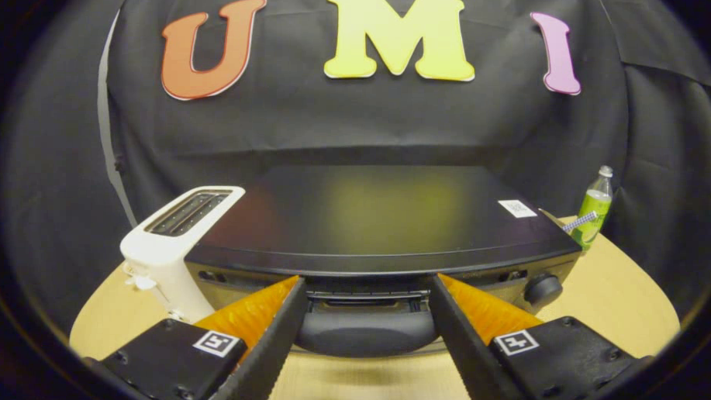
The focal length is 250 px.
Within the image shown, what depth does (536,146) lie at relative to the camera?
0.527 m

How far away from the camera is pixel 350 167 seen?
344mm

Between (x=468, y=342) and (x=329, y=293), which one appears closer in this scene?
(x=468, y=342)

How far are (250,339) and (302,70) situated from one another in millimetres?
541

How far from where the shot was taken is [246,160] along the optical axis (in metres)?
0.526

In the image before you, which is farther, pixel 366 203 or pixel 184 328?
pixel 366 203

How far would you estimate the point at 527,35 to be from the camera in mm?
405

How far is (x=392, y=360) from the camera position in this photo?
242 millimetres

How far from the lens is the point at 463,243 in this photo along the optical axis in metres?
0.172

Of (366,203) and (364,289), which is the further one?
(366,203)

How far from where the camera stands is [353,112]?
49.9cm

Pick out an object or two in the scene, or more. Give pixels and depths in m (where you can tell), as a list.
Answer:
- light wooden table (612,302)
- control knob (541,288): 0.150 m
- toaster oven (380,226): 0.200 m
- white slot toaster (177,246): 0.210 m
- green bottle (589,204)
- door handle (367,331): 0.118 m

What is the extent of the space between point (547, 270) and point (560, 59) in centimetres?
69.8

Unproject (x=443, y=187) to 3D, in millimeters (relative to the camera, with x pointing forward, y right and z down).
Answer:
(272, 98, -16)

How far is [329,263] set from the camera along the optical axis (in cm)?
15.9

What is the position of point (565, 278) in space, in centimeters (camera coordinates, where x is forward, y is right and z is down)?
(15.6, 18.4, 8.4)

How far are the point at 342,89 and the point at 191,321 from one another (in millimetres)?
532

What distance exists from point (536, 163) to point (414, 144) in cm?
35.8
